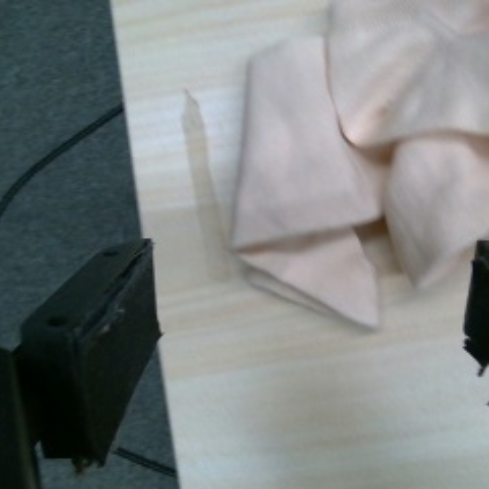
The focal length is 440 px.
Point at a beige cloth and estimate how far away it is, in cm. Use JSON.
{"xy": [406, 88], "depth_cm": 18.6}
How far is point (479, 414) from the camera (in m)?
0.190
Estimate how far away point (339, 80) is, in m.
0.190
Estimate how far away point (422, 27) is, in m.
0.204
